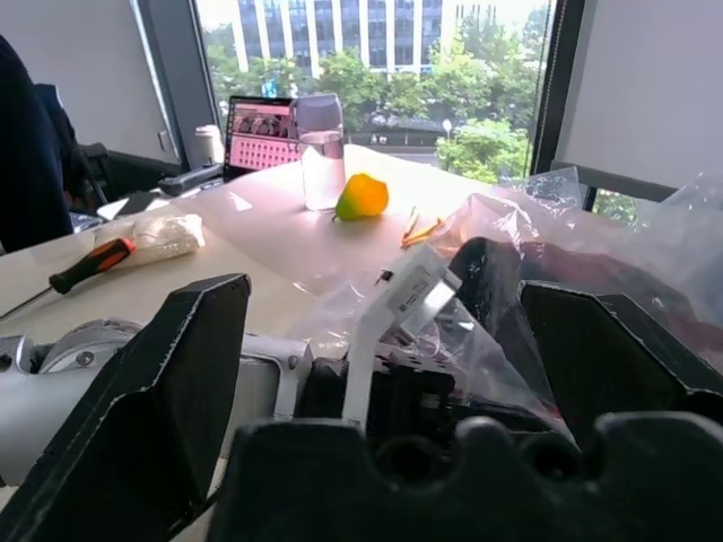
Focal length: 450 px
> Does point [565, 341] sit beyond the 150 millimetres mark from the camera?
no
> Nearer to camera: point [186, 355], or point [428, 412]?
point [186, 355]
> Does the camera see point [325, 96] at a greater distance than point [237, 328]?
yes
